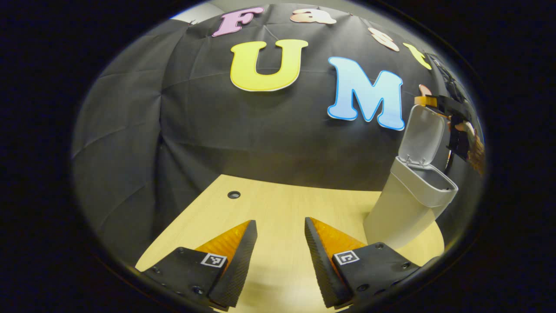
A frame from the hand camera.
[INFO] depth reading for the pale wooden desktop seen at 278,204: 49.6 cm
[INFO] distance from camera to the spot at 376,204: 31.6 cm
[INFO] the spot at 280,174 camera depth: 60.2 cm
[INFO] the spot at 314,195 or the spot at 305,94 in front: the spot at 305,94
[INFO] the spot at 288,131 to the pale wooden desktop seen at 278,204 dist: 31.6 cm
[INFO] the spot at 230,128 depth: 55.2 cm
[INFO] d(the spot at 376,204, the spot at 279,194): 37.7 cm
